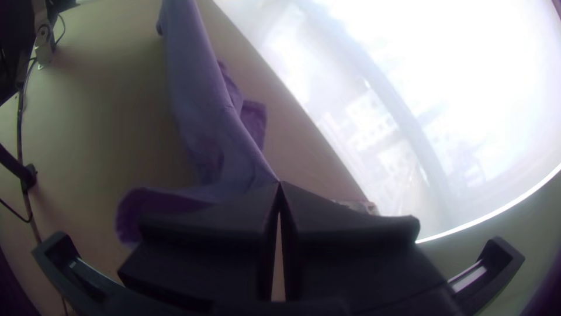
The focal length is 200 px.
> Is the spot at pixel (349, 136) less than 0.6 m from the camera? Yes or no?
no
> which is deeper the spot at pixel (250, 68) or the spot at pixel (111, 151)
The spot at pixel (250, 68) is further away.
> Camera-to-spot at pixel (248, 102) range?
Around 0.500 m.
> Identify the one closer to the camera: the spot at pixel (340, 15) or the spot at pixel (429, 118).
The spot at pixel (429, 118) is closer to the camera.
